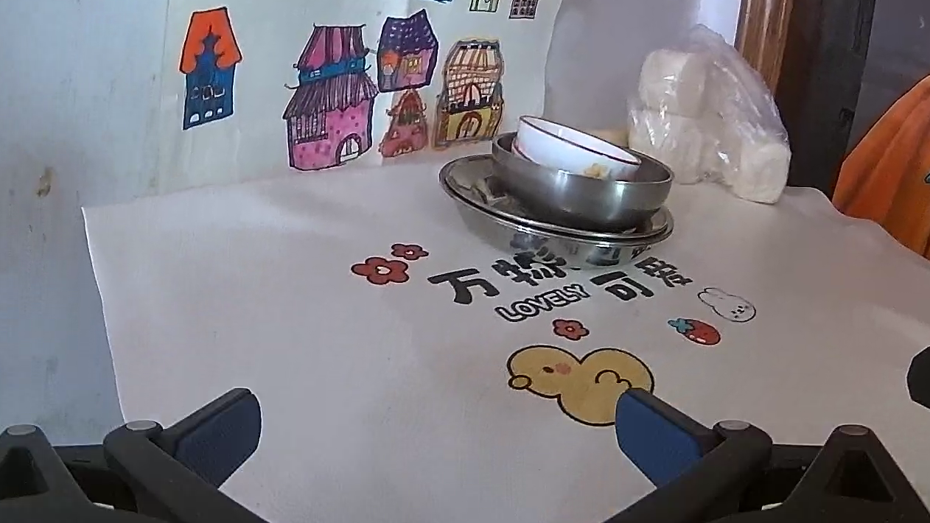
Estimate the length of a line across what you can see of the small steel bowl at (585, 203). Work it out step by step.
Real span ≈ 11.3 cm
Edge pixels: (495, 174), (666, 198)
Span in the image = sqrt((666 - 495)^2 + (198 - 174)^2) = 173 px
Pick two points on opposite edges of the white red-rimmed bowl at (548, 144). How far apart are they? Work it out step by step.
Real span ≈ 8.2 cm
Edge pixels: (516, 133), (634, 172)
Span in the image = sqrt((634 - 516)^2 + (172 - 133)^2) = 124 px
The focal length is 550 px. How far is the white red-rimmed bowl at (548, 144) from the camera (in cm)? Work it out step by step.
Distance = focal length * real span / span in the image = 550 * 8.2 / 124 = 36.4 cm
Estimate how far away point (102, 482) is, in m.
0.077
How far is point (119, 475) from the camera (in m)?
0.075
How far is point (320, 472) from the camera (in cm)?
17.8
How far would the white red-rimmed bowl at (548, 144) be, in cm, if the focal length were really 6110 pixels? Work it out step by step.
Distance = focal length * real span / span in the image = 6110 * 8.2 / 124 = 404.0 cm
